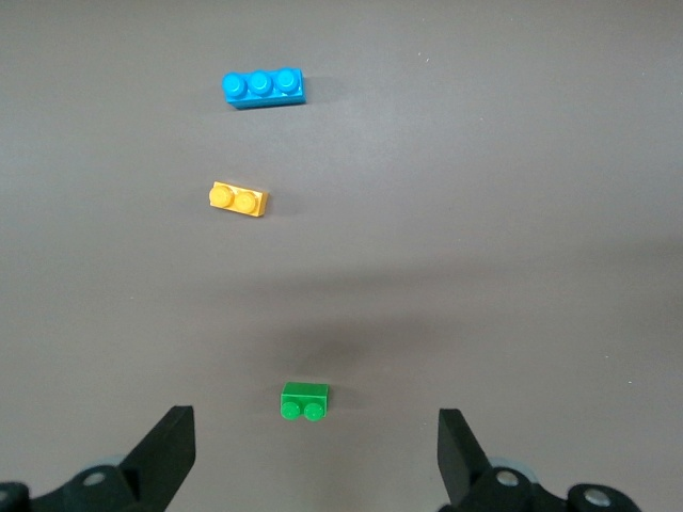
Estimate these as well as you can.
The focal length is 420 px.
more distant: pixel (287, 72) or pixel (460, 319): Pixel (460, 319).
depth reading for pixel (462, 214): 553 mm.
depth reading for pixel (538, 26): 512 mm.
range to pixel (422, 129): 536 mm.
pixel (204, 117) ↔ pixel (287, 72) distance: 135 mm.
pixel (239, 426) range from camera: 612 mm.
